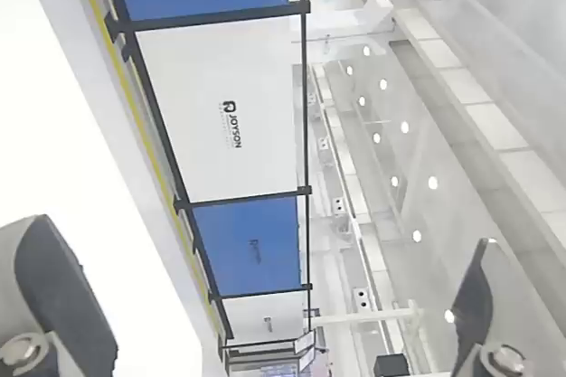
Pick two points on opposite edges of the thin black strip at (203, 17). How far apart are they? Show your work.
Real size ≈ 103.0 cm
Edge pixels: (115, 28), (310, 6)
Apparent size = sqrt((310 - 115)^2 + (28 - 6)^2) = 196 px
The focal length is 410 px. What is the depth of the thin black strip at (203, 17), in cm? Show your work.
Depth = focal length * real size / apparent size = 410 * 103.0 / 196 = 215.5 cm
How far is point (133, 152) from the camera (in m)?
2.42
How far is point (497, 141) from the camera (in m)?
5.34
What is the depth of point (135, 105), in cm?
240.6
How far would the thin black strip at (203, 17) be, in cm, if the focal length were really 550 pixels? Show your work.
Depth = focal length * real size / apparent size = 550 * 103.0 / 196 = 289.0 cm
